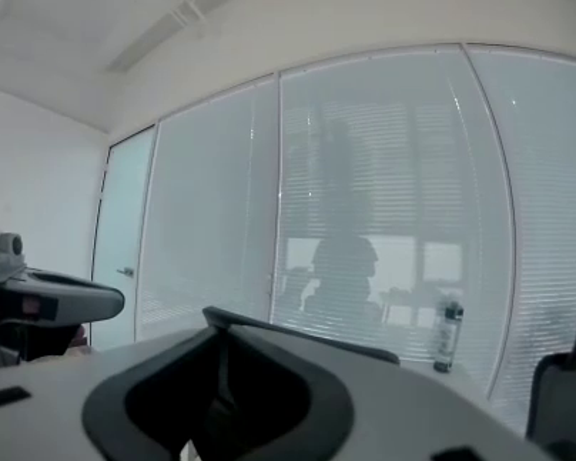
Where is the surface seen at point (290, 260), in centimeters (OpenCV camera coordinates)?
(1.2, 14.4, 104.4)

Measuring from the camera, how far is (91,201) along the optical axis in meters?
1.727

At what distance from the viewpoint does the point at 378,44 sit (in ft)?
3.278

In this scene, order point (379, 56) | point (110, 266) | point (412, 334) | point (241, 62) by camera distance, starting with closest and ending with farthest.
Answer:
1. point (412, 334)
2. point (379, 56)
3. point (241, 62)
4. point (110, 266)

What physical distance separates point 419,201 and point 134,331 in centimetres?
206.3

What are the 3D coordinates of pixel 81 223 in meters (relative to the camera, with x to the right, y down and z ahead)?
(-2.157, -0.062, 1.631)

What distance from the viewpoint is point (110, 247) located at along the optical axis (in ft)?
5.347

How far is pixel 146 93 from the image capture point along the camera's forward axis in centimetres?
169.0

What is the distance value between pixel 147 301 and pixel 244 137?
1.370m

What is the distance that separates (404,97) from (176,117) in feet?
5.306

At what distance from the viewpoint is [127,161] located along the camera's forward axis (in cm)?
168.7

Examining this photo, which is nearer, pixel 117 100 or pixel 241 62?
pixel 241 62

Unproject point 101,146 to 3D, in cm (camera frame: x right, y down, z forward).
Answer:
(-210.1, -99.6, 179.4)

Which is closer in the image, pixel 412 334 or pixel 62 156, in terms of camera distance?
pixel 412 334

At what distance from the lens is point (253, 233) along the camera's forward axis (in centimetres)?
113.2

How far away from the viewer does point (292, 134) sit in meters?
1.126

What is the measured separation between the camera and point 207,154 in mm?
1316

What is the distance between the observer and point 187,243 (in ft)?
4.189

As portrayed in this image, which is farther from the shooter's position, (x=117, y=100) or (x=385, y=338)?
(x=117, y=100)

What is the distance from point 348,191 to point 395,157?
0.872 feet

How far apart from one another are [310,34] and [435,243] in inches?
55.32

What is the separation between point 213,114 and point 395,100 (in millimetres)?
1147

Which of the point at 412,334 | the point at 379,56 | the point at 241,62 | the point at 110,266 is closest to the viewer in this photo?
the point at 412,334
